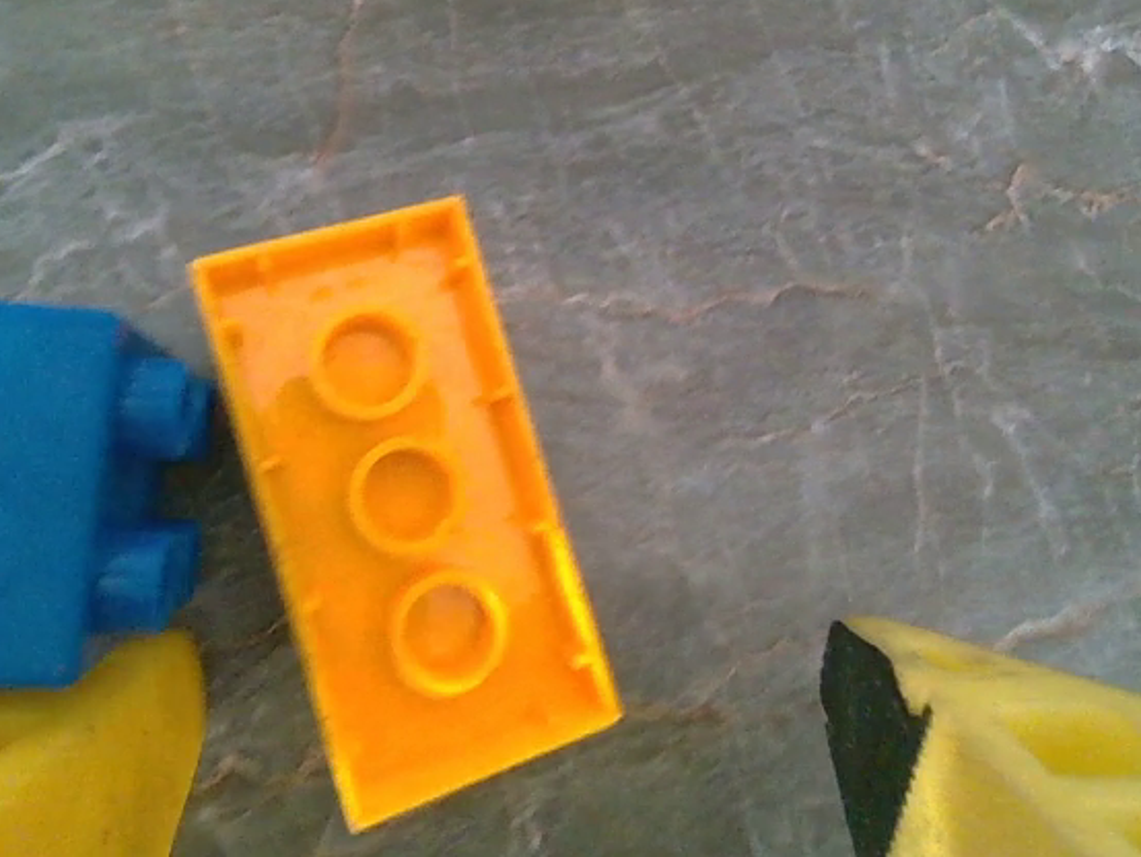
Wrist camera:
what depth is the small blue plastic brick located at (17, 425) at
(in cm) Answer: I'd estimate 6.6 centimeters.
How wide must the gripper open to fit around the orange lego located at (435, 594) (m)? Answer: 0.031 meters or so.
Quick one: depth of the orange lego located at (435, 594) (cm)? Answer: The orange lego located at (435, 594) sits about 9.3 centimeters away.
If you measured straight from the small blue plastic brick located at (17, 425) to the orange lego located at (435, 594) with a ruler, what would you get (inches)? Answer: Best guess: 1.8 inches.
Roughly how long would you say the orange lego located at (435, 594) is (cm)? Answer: It comes to about 6.3 centimeters.
